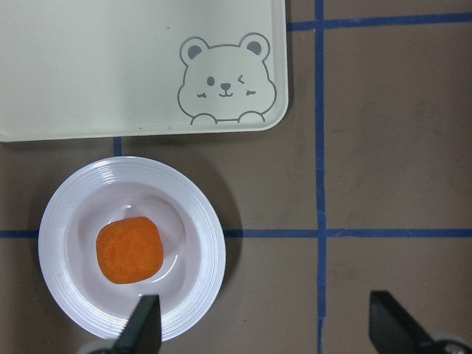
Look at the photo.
How far away is the round plate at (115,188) from the hand's fingertips? (in mm) 287
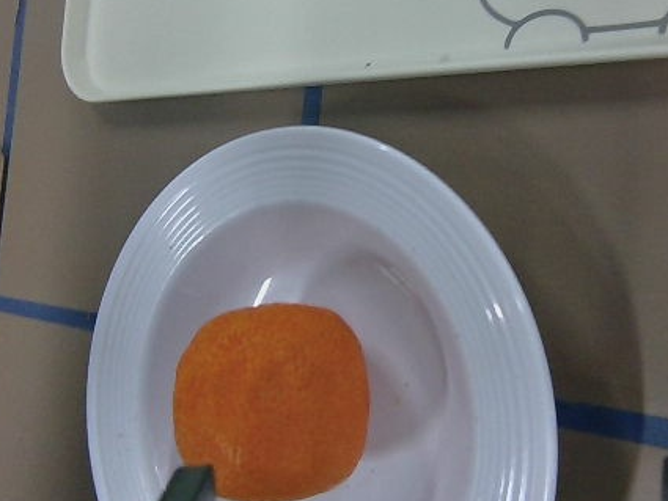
How far away is the plate at (299,214) from the hand's fingertips? (in mm) 149
